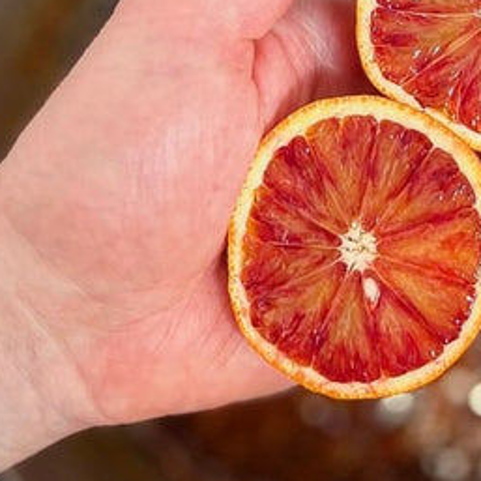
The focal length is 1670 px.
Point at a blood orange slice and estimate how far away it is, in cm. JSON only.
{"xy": [364, 249], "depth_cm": 38.5}
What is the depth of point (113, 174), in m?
0.37
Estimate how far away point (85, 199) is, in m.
0.37
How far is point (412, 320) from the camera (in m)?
0.39
